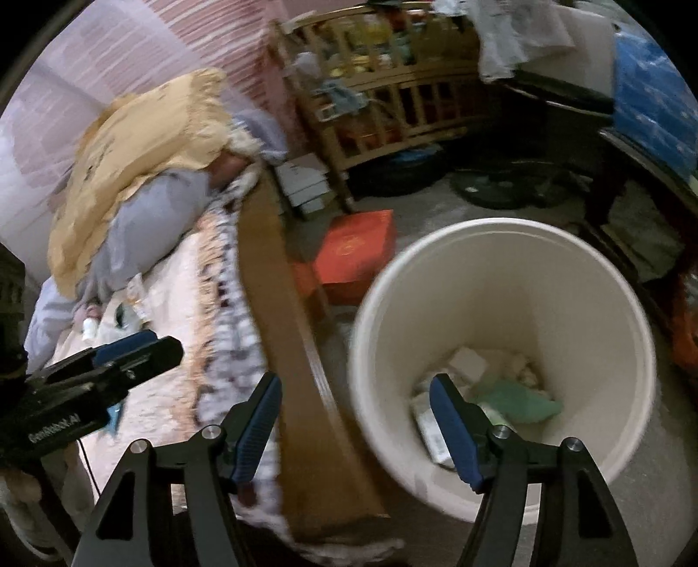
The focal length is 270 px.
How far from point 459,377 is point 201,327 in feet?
1.187

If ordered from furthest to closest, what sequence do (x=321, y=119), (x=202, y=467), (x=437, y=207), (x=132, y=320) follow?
(x=437, y=207), (x=321, y=119), (x=132, y=320), (x=202, y=467)

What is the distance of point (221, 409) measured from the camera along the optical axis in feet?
0.601

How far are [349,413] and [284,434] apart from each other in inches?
2.02

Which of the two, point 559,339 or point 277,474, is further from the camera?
point 559,339

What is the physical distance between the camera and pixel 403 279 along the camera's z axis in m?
0.243

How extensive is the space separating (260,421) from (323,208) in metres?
1.131

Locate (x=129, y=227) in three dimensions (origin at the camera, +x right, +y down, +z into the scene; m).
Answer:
(-0.388, -0.144, 0.333)

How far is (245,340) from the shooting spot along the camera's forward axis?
224 mm

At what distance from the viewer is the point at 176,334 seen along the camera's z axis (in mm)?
279

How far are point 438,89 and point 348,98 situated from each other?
38.4 centimetres

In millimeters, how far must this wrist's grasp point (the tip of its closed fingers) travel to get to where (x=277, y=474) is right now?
98

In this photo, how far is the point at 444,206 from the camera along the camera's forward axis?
958mm

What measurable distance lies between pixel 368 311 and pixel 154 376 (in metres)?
0.166

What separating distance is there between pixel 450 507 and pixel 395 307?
0.172 m

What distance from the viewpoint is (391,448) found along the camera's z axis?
0.158 metres

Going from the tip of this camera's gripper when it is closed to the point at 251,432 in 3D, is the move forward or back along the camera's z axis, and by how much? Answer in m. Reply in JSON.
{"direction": "back", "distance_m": 0.051}

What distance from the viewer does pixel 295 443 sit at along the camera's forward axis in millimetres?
174

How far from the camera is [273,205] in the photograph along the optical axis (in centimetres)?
40.1

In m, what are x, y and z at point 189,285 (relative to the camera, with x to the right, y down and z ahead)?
(-0.225, -0.033, 0.324)

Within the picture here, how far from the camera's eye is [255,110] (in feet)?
2.045

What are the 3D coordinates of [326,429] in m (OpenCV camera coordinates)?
(-0.017, 0.084, 0.176)

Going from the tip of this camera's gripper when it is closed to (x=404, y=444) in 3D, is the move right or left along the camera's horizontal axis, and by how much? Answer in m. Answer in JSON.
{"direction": "right", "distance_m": 0.039}

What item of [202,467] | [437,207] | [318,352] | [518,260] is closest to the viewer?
[202,467]

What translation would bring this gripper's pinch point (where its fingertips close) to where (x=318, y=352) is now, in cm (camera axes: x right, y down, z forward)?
(-2.8, -0.1, 8.9)

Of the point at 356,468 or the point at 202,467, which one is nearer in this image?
the point at 202,467
